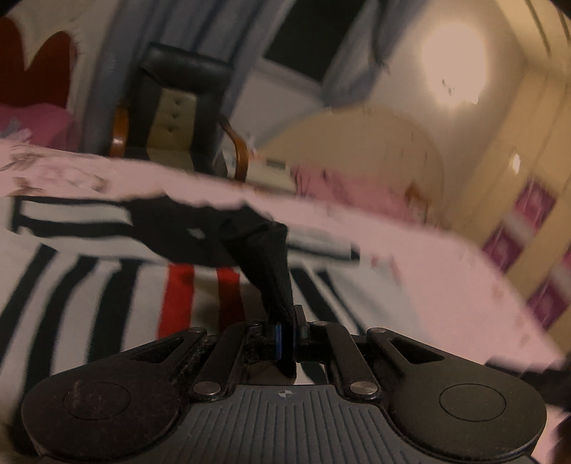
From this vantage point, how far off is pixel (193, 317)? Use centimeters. 16 cm.
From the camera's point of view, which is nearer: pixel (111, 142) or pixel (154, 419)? The closer one is pixel (154, 419).
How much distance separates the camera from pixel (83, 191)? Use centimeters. Its depth is about 18 cm.
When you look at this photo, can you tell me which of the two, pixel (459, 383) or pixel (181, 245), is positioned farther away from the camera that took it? Pixel (181, 245) is further away.
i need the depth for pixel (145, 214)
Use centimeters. Close to 20 cm.
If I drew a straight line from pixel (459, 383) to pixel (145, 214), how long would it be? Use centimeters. Straight line: 23 cm.
